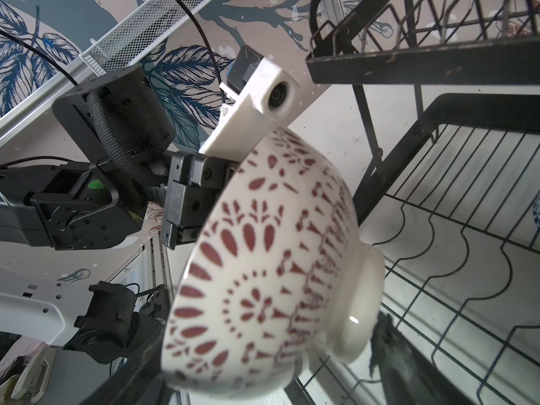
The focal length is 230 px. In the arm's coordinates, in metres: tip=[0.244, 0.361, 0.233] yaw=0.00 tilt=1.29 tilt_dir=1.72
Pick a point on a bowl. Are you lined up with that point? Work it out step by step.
Bowl: pixel (279, 289)
Spot straight below the gripper: (275, 329)
Offset right in the picture ≈ 0.020 m
Offset up in the picture ≈ -0.003 m
Picture right, in the arm's axes = (cos(yaw), sin(yaw)) = (cos(0.00), sin(0.00)) = (1.000, 0.000)
Picture up, in the arm's axes = (-sin(yaw), cos(yaw)) = (0.000, 1.000)
Move = offset right × picture right + offset up × picture up = 0.020 × (1.000, 0.000) + (-0.003) × (0.000, 1.000) = (0.020, -0.003) m
Target = tip + move = (0.244, 0.361) + (0.020, -0.003) = (0.264, 0.358) m
Distance to move = √(0.020² + (-0.003)²) = 0.02022 m
Lined up (within 0.02 m)? 0.02022 ≥ 0.02, so no
